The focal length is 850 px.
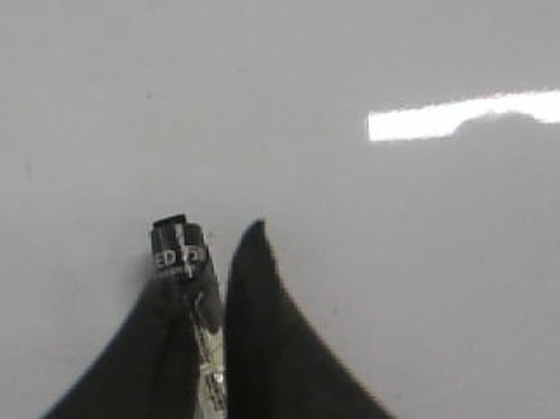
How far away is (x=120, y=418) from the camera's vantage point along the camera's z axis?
0.257ft

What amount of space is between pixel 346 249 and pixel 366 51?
77mm

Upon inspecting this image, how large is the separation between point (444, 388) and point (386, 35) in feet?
0.44

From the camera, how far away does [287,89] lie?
1.084 ft

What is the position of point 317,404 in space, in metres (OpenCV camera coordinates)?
(0.003, 0.018, 0.084)

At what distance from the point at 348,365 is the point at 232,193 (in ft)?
0.26

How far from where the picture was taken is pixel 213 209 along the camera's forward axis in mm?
333

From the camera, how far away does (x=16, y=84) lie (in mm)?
333

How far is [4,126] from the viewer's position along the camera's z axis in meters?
0.33

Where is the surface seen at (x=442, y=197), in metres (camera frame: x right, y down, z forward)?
(0.061, -0.005, 0.330)

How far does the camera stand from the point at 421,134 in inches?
12.96

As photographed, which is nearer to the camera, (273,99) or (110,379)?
(110,379)

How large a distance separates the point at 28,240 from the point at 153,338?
0.25 meters

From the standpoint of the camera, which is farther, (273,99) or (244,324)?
(273,99)

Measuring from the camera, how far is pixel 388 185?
33.0 centimetres

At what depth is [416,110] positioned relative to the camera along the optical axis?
329 mm

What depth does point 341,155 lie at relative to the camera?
0.33 m

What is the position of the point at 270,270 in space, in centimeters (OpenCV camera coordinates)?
(-0.1, 0.8, 11.2)

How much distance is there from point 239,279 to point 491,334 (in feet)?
0.78

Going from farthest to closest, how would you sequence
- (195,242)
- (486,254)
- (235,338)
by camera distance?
(486,254)
(195,242)
(235,338)

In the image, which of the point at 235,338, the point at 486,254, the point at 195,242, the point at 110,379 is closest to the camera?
the point at 110,379

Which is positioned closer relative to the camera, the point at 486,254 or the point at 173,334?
the point at 173,334

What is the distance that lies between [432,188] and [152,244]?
108mm
